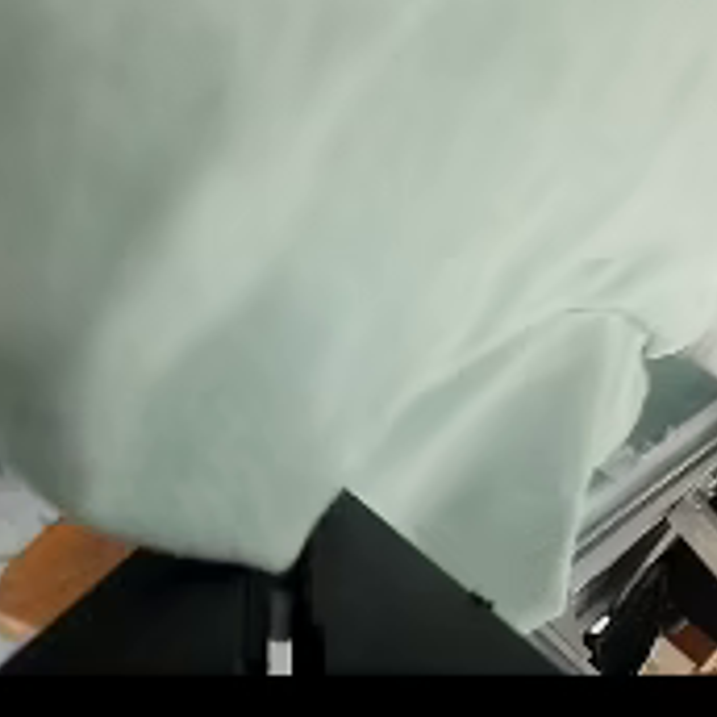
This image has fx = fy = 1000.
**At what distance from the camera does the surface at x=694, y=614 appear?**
About 0.659 meters.

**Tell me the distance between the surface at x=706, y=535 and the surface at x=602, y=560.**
About 0.083 meters.

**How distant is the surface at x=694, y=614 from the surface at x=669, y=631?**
About 0.024 meters.

